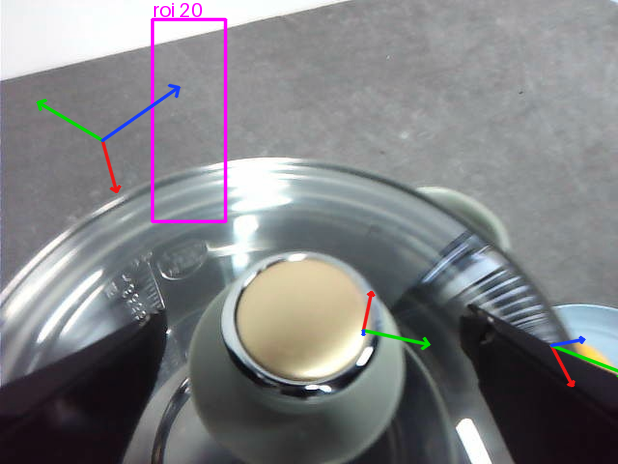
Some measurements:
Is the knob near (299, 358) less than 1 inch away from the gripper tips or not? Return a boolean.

True

